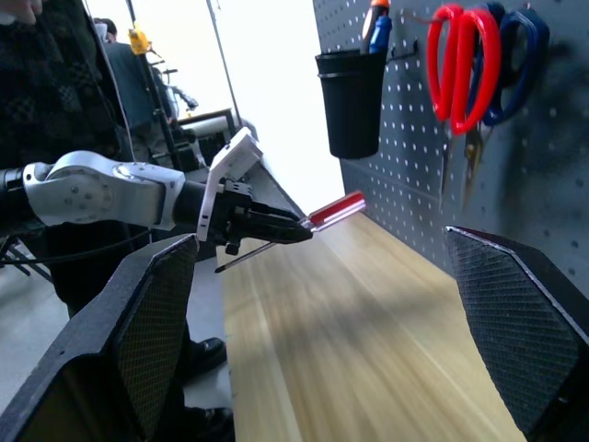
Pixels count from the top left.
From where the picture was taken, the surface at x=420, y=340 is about 37.3cm away.
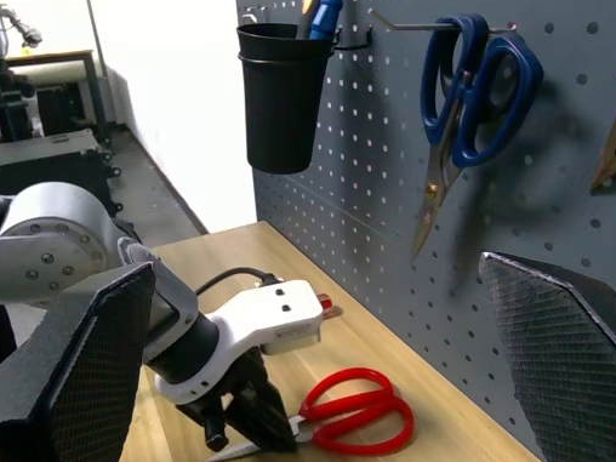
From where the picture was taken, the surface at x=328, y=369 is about 44.3cm away.
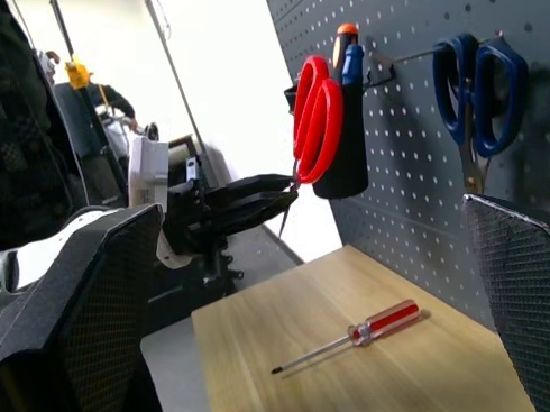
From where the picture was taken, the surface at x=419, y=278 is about 57.4cm away.
